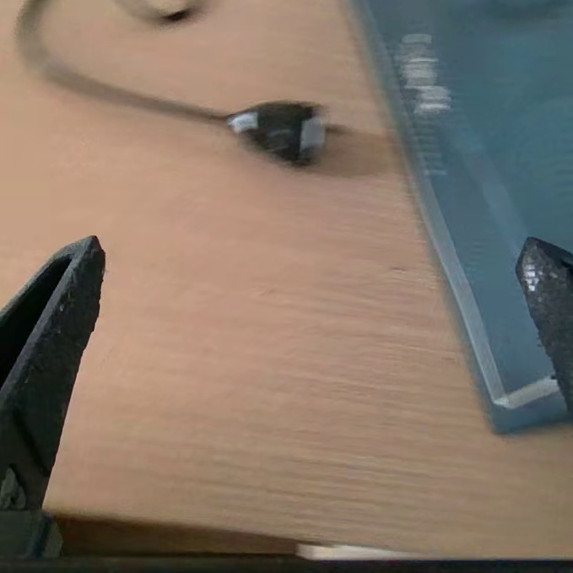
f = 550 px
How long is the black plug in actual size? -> 50 mm.
